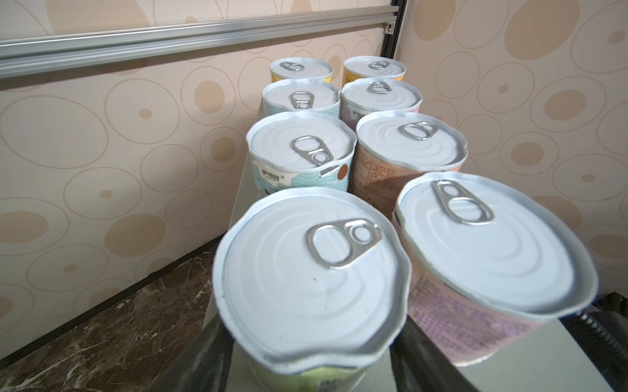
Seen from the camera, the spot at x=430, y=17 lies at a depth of 57.2 centimeters.
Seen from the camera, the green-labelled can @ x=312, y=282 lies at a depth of 7.8 centimeters.
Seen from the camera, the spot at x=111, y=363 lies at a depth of 39.6 centimeters.
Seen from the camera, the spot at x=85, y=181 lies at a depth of 36.9 centimeters.
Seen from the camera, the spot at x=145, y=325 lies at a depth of 44.0 centimeters.
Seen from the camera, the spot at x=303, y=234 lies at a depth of 9.2 centimeters.
